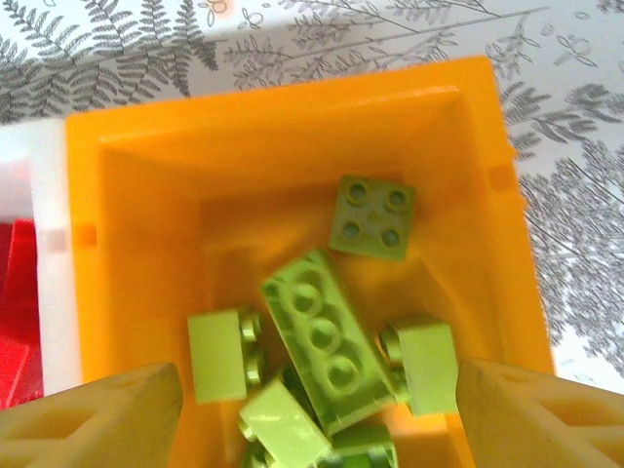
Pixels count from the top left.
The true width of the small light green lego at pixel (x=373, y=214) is 1.2 inches.
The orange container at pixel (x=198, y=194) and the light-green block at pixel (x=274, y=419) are 3.7 inches apart.
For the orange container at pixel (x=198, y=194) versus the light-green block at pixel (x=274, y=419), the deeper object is the orange container.
